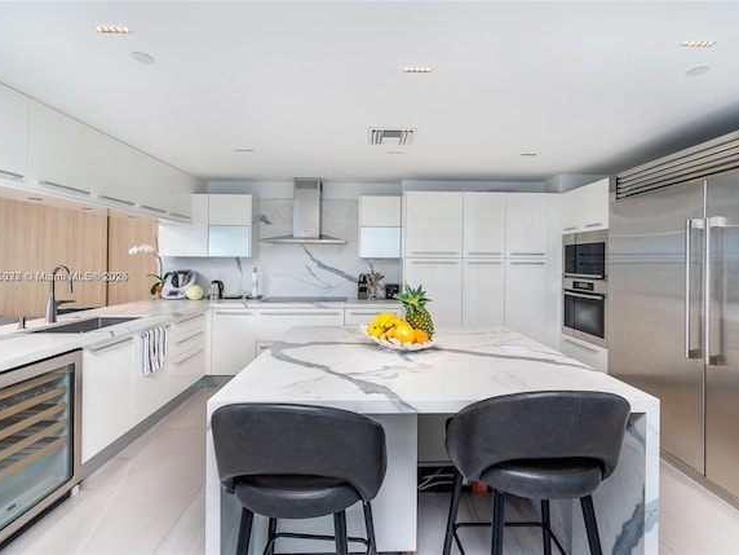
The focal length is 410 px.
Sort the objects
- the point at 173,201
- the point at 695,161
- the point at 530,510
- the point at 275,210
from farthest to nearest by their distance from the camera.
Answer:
the point at 275,210
the point at 173,201
the point at 695,161
the point at 530,510

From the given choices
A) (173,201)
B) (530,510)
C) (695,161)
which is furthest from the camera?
(173,201)

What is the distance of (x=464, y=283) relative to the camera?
14.3 feet

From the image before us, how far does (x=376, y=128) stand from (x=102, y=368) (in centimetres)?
236

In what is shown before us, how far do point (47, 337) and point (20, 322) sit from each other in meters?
0.43

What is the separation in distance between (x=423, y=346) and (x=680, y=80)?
75.0 inches

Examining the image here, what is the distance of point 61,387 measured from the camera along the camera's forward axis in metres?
2.22

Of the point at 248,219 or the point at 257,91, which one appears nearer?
the point at 257,91

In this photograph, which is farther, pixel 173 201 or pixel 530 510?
pixel 173 201

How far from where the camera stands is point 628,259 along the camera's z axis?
303 cm

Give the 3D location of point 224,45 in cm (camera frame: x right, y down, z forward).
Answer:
(-64, -102, 180)

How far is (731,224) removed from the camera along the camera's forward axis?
2176 mm

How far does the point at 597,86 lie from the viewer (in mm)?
2144

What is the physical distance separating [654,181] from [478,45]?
6.58ft

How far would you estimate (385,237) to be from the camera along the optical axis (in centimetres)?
457

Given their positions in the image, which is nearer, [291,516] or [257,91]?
[291,516]

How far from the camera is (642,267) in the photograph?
9.45ft

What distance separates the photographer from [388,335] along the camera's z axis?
2.02 metres

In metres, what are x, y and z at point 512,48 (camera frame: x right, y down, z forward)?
(0.63, -1.01, 1.78)

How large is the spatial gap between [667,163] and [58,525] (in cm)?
421

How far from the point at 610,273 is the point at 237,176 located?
153 inches

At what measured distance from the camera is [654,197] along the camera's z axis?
109 inches

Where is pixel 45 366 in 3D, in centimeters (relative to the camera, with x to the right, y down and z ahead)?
(-161, 44, 205)
